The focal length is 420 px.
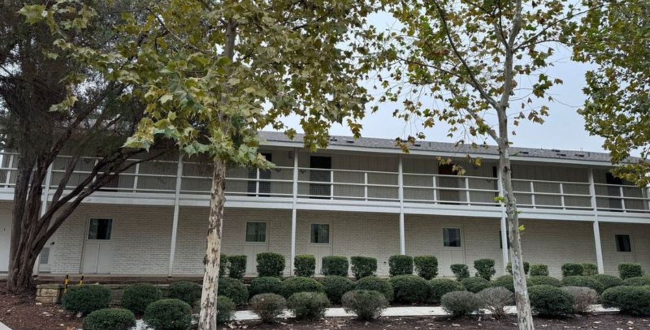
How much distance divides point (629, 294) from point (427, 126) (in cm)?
664

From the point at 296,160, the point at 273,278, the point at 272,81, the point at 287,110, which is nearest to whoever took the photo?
the point at 272,81

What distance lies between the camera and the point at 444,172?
64.0 feet

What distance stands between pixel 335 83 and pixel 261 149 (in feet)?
35.0

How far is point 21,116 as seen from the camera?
773 centimetres

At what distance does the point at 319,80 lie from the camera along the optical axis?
7.21m

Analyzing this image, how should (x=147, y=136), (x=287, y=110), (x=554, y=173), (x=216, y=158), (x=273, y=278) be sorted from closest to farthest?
(x=147, y=136), (x=216, y=158), (x=287, y=110), (x=273, y=278), (x=554, y=173)

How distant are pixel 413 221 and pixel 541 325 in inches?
377

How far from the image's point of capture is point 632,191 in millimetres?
20062

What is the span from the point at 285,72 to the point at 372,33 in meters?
2.18

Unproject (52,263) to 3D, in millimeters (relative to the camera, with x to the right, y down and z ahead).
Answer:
(-10029, 3635, 15523)

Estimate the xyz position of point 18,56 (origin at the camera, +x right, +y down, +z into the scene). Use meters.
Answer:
(-5.47, -1.93, 7.52)

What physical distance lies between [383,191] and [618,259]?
11.6m

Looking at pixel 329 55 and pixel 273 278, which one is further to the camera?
pixel 273 278

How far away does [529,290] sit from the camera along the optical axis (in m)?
9.69

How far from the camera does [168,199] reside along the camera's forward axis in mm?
15133

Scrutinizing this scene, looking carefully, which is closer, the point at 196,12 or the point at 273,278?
the point at 196,12

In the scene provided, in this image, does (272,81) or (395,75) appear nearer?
(272,81)

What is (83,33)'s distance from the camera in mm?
8141

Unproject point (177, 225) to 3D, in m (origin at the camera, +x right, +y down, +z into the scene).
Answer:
(-5.57, 2.30, 15.91)

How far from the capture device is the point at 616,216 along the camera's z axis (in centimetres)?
1791

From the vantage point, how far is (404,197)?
58.4ft

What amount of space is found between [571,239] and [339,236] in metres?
10.8
